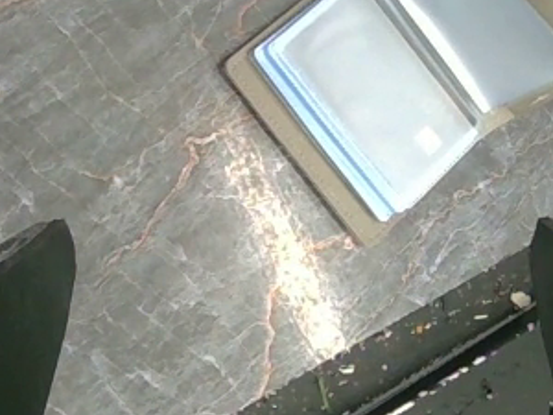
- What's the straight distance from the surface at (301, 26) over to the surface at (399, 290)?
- Somewhere around 0.127 m.
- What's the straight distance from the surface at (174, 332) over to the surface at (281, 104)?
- Somewhere around 0.106 m.
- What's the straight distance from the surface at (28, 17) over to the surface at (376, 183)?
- Somewhere around 0.160 m.
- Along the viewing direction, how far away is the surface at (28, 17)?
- About 0.315 m.
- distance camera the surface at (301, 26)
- Roughly 0.336 m from the viewpoint.
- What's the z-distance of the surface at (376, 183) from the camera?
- 0.350 m or so.
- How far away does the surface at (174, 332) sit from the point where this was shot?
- Maybe 0.335 m.
